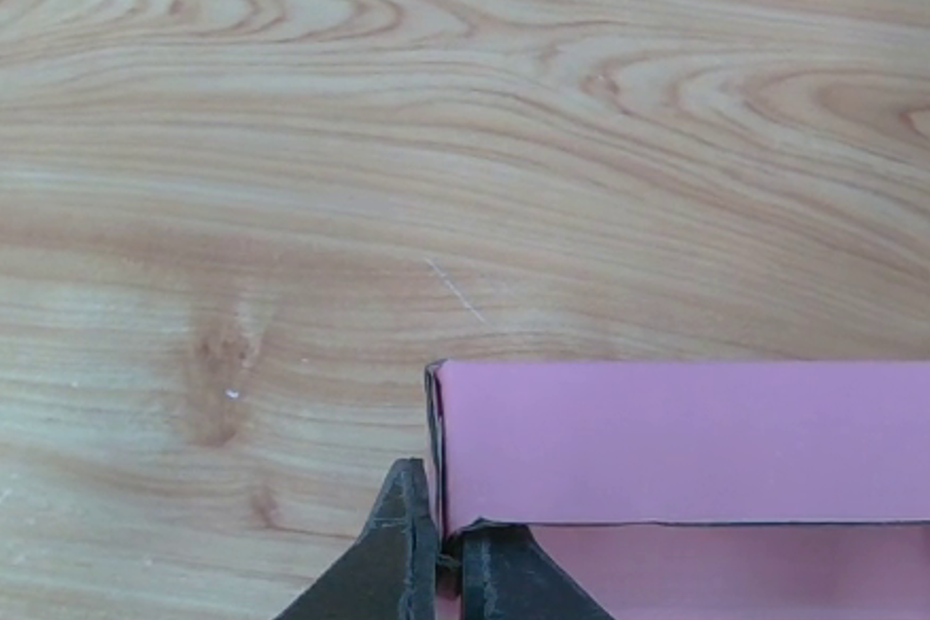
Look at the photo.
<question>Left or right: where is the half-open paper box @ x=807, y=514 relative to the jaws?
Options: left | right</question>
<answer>right</answer>
